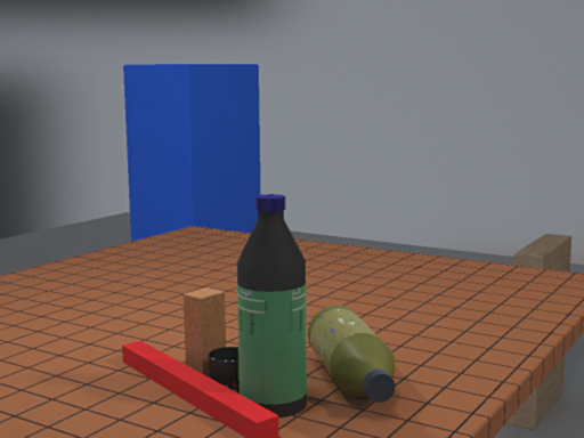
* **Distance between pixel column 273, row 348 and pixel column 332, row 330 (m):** 0.115
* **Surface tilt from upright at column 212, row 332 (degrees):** 0
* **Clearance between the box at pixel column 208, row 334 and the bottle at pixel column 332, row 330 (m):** 0.098
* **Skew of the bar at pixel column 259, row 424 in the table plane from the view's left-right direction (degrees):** 52
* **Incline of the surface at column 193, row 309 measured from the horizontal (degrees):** 90
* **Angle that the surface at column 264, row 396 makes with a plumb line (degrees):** 0
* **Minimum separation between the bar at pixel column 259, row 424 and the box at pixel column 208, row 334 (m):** 0.017
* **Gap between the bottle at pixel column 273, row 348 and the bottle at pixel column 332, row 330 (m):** 0.028
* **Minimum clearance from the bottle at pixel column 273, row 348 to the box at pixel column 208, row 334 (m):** 0.074
